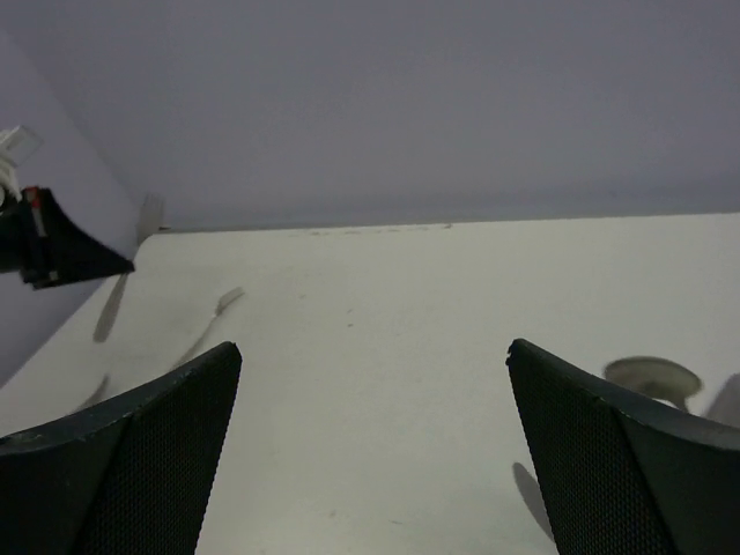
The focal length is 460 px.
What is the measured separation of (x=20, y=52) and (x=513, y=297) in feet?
2.955

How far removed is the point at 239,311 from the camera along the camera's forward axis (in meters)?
0.677

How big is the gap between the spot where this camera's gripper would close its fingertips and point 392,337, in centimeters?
40.5

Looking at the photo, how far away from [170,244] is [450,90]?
622mm

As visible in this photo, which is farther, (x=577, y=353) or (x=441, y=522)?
(x=577, y=353)

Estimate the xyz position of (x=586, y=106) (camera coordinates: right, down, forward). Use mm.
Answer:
(249, -214, 542)

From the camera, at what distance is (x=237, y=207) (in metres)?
0.868

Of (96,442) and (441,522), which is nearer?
(96,442)

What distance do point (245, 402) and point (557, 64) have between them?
21.17 inches

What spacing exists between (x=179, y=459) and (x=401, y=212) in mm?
669

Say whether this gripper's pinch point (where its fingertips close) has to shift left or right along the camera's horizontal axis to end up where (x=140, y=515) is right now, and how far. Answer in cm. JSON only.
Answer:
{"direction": "left", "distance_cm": 4.4}

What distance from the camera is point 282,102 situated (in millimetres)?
671

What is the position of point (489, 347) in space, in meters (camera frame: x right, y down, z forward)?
(0.121, 0.069, 0.500)

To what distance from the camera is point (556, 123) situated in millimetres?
566

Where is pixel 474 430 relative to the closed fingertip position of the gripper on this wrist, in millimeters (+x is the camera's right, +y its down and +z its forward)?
(93, 122, 286)

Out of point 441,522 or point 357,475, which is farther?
point 357,475

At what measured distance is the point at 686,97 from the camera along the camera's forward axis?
0.501 metres

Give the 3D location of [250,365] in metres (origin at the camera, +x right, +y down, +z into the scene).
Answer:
(-0.167, 0.105, 0.588)

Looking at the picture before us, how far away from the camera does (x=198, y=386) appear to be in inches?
4.44

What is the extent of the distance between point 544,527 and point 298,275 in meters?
0.471

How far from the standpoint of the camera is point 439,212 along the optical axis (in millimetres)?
719

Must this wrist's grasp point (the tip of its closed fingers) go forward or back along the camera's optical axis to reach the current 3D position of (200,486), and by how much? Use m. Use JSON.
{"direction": "back", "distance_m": 0.036}

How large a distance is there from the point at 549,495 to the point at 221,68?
0.718 metres

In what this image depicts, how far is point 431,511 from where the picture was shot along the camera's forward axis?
393 mm

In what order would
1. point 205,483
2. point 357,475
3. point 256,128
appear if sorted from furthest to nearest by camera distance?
1. point 256,128
2. point 357,475
3. point 205,483

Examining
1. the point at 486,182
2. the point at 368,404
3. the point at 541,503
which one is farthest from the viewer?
the point at 486,182

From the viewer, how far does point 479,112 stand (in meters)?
0.587
